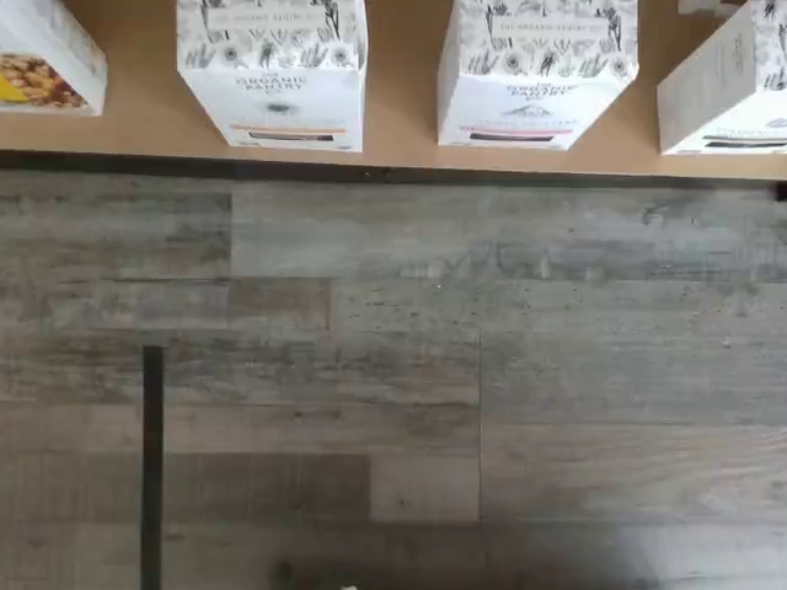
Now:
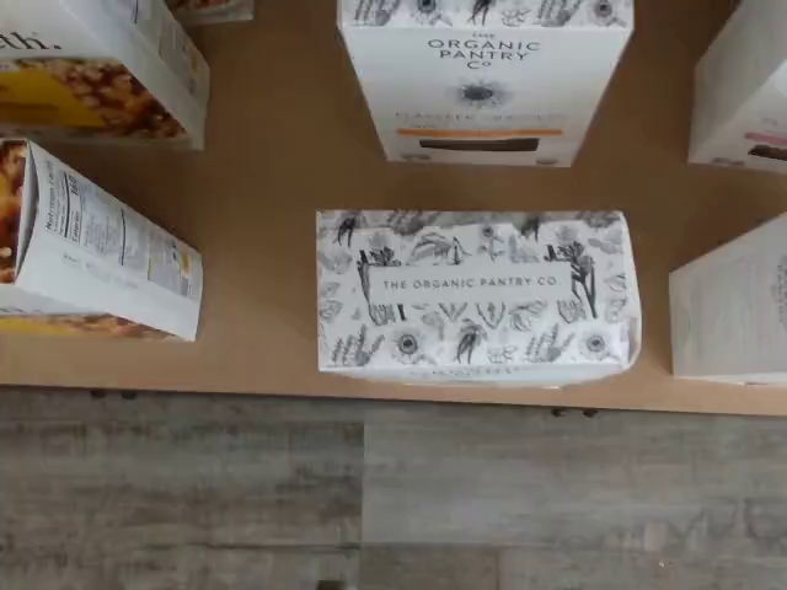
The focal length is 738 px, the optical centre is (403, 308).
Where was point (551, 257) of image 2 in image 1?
[314, 3]
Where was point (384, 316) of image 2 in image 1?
[216, 37]
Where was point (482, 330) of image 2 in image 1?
[274, 45]
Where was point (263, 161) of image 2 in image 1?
out of view
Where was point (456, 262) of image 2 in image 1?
[259, 5]
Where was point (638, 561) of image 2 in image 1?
[423, 284]
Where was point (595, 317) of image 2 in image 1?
[339, 39]
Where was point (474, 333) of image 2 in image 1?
[269, 48]
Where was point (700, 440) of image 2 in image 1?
[467, 204]
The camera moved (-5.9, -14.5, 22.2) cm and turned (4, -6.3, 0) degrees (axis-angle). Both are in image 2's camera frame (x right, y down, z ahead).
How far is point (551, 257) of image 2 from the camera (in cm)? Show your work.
Match in image 1: (314, 3)
Lens distortion: small
With the camera's turn undone = (314, 3) rotated by (-4, 6.3, 0) degrees = (397, 64)
Shift in y = 64 - 257 = -193 px
Pixels from centre = 64 - 308 = -244 px
Depth = (focal length * move down - pixels from centre * move ahead) / shift = (738 * (-14.5) - (-244) * 22.2) / (-193) = (-10701 - (-5416.8)) / (-193) = -5284.2 / (-193) = 27.4 cm
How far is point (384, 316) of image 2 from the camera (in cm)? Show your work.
Match in image 1: (216, 37)
Lens distortion: small
With the camera's turn undone = (216, 37) rotated by (-4, 6.3, 0) degrees = (304, 99)
Shift in y = 99 - 316 = -217 px
Pixels from centre = 99 - 308 = -209 px
Depth = (focal length * move down - pixels from centre * move ahead) / shift = (738 * (-14.5) - (-209) * 22.2) / (-217) = (-10701 - (-4639.8)) / (-217) = -6061.2 / (-217) = 27.9 cm
